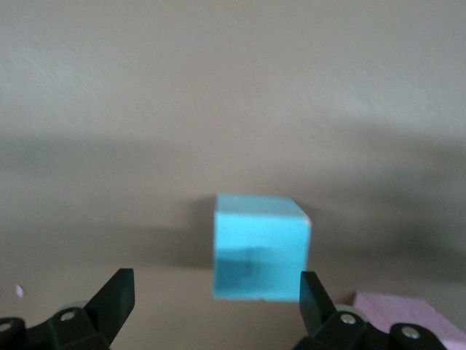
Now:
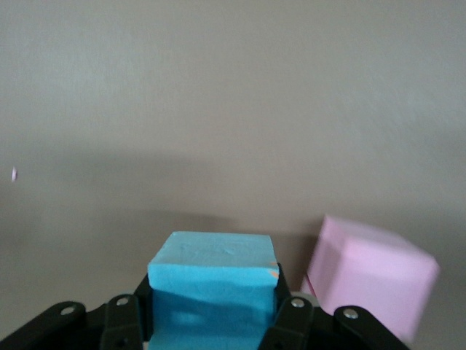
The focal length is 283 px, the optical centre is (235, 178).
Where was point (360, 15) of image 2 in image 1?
[378, 103]
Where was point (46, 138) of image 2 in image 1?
[57, 250]
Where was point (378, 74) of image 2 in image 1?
[398, 158]
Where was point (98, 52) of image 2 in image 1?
[108, 155]
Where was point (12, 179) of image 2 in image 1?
[18, 295]
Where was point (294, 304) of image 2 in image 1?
on the gripper
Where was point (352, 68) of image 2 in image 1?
[374, 153]
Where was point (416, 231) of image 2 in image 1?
[438, 294]
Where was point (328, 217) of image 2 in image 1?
[359, 293]
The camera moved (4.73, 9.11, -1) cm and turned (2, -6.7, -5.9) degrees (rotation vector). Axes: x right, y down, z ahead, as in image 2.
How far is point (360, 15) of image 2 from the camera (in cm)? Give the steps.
Same point in image 1: (378, 103)
Lens distortion: small
Corrected for the turn = (378, 103) rotated by (-2, 6.7, 5.9) degrees = (428, 126)
Shift in y = 126 − 15 = 111 px
Pixels from centre = 126 − 178 = -52 px
Depth = (focal length × move down − pixels from centre × move ahead) / shift = (283 × 9.11 − (-52) × (-1)) / 111 = (2578.13 − 52) / 111 = 2526.13 / 111 = 22.8 cm
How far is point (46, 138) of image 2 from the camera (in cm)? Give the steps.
Same point in image 1: (57, 250)
Lens distortion: small
Corrected for the turn = (57, 250) rotated by (-2, 6.7, 5.9) degrees = (93, 240)
Shift in y = 240 − 138 = 102 px
Pixels from centre = 240 − 178 = 62 px
Depth = (focal length × move down − pixels from centre × move ahead) / shift = (283 × 9.11 − 62 × (-1)) / 102 = (2578.13 − (-62)) / 102 = 2640.13 / 102 = 25.9 cm
